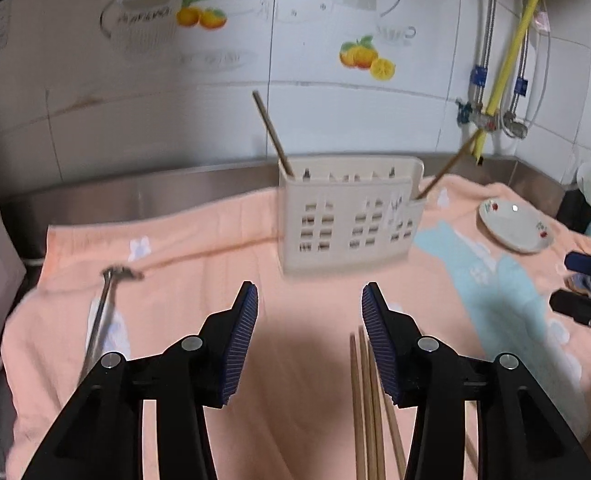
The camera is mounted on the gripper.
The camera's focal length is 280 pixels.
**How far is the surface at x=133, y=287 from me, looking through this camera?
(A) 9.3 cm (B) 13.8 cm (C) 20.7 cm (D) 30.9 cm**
D

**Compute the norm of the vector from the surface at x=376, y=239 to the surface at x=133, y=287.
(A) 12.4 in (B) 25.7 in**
A

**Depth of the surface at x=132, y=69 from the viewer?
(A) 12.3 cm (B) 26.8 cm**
B

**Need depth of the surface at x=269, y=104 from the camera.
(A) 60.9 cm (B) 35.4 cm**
B

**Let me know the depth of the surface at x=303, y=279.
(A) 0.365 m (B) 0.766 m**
A

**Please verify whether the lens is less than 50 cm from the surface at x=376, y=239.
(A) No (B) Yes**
B

